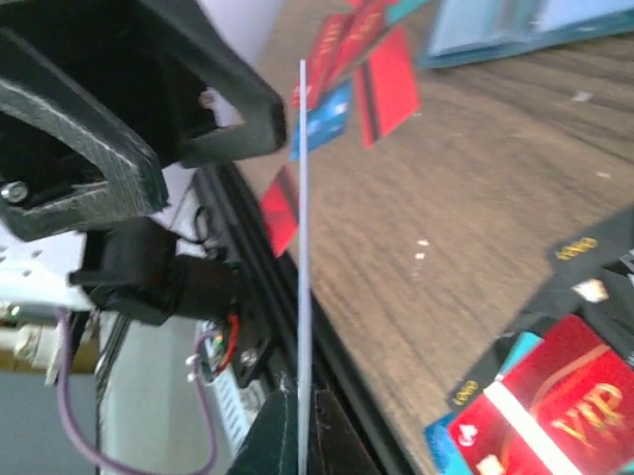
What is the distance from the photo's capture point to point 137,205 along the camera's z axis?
0.108 metres

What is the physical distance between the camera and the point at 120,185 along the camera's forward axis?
0.352 feet

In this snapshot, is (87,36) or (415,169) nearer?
(87,36)

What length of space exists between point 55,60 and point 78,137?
5.7cm

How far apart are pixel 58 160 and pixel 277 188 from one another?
0.325 m

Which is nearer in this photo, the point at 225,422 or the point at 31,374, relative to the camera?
the point at 225,422

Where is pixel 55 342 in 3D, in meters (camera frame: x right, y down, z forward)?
(-0.729, 0.292, 1.245)

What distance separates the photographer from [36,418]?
3203mm

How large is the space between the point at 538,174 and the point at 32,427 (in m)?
3.866

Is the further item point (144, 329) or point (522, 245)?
point (144, 329)

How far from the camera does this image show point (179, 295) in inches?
16.45

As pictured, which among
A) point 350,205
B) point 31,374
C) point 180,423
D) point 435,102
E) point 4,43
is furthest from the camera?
point 31,374

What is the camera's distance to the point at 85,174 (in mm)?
151

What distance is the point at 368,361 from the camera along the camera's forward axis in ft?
0.980

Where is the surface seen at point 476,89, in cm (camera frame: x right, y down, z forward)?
(9.4, -8.8, 28.2)

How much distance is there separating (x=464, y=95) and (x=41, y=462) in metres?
3.713

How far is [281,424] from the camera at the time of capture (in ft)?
0.249

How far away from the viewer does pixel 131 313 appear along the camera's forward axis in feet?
1.317

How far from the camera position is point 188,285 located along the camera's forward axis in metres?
0.422

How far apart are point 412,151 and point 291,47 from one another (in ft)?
0.904

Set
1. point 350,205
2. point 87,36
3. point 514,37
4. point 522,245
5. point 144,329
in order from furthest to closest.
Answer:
point 144,329
point 350,205
point 514,37
point 522,245
point 87,36

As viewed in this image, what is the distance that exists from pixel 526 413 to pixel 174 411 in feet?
1.483

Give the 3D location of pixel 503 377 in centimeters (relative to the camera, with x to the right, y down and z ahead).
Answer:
(8.7, 6.6, 22.0)
